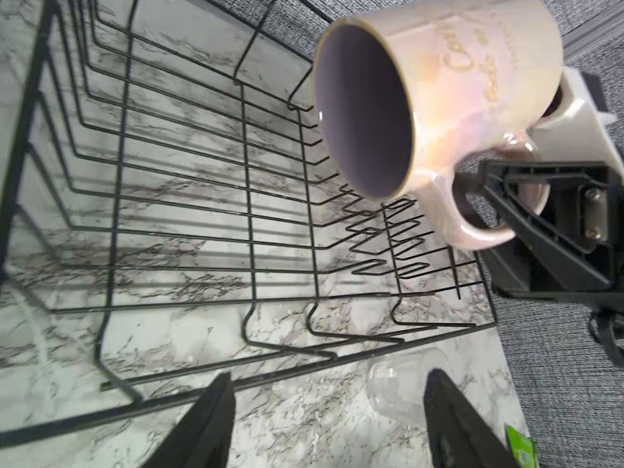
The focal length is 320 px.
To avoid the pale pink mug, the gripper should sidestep left.
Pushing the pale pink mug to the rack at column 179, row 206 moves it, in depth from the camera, farther
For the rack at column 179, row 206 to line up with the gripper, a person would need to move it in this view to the right.
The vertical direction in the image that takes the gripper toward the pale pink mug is up.
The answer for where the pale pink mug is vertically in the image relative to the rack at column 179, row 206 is up.
